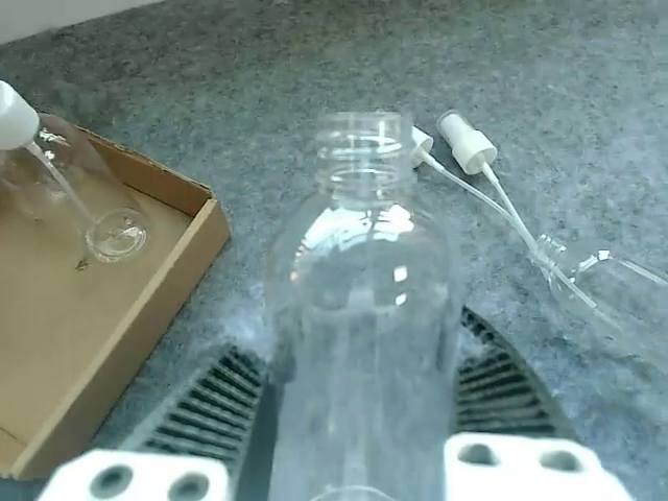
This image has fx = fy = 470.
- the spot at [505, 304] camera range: 26 cm
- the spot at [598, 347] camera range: 25 cm
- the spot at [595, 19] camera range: 35 cm
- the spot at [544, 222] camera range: 28 cm
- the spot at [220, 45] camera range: 36 cm
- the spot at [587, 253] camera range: 27 cm
